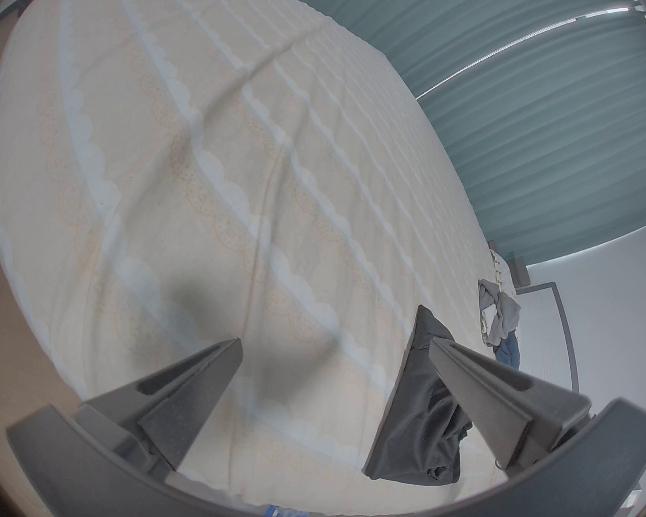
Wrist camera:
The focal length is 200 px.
From where the picture was taken, the surface at (438,330) is about 9.1 inches away.
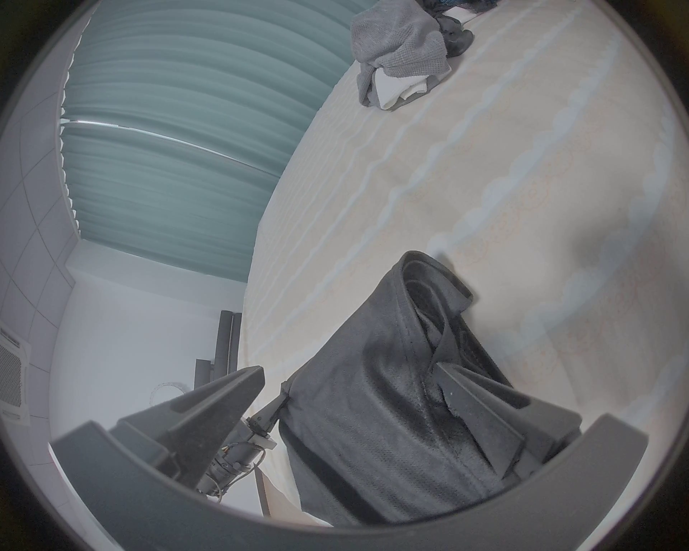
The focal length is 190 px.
From where the picture was taken, the surface at (183,264) is about 75.2 inches away.
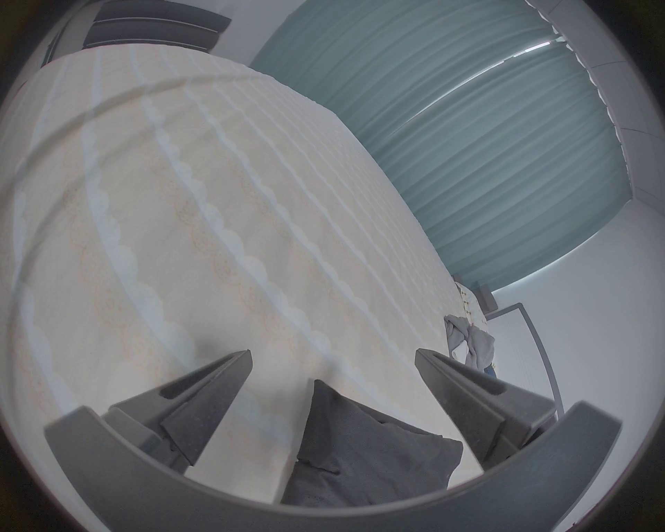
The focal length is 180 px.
From where the picture was taken, the surface at (419,235) is about 32.0 inches away.
